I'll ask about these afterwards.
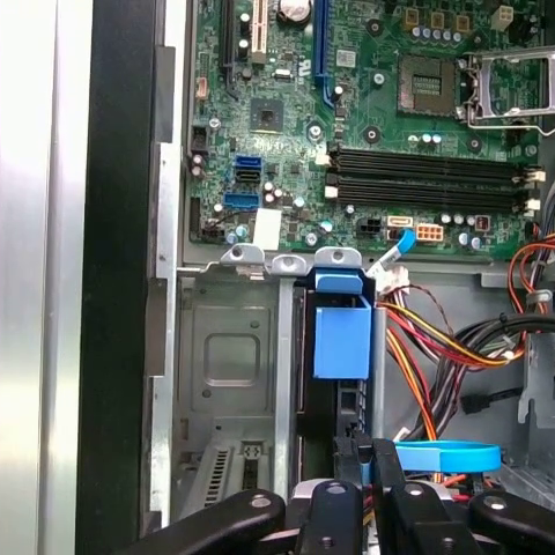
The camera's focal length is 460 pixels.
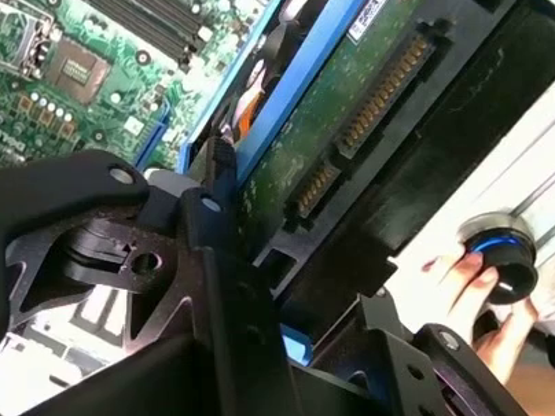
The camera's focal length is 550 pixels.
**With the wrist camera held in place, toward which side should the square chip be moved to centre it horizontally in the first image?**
Left

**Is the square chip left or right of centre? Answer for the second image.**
Left

